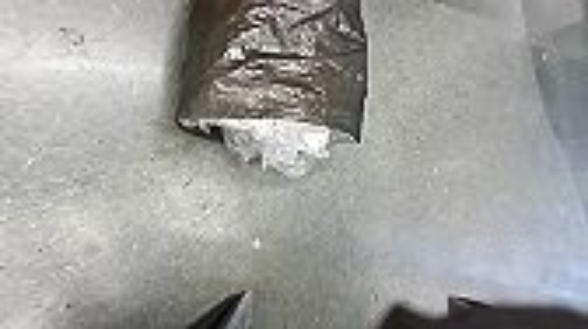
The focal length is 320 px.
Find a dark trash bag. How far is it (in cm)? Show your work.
Position in the image: (278, 57)
Opposite edges: (185, 62), (364, 70)
Apparent size = sqrt((364 - 185)**2 + (70 - 62)**2) = 179 px
Real size ~ 26.3 cm
Depth = focal length * real size / apparent size = 320 * 26.3 / 179 = 47.0 cm
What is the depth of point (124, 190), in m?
0.487
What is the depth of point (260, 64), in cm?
42.7
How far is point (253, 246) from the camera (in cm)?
59.9
